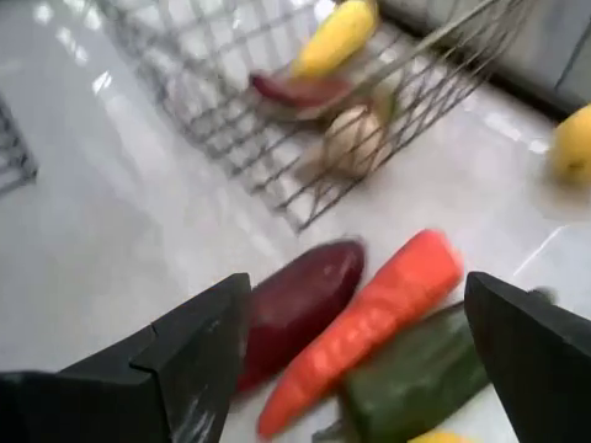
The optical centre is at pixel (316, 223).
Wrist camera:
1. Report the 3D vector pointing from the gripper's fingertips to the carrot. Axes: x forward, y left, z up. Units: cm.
(11.9, -4.5, -1.1)
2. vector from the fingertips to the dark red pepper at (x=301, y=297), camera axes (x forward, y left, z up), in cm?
(11.6, 2.2, -2.3)
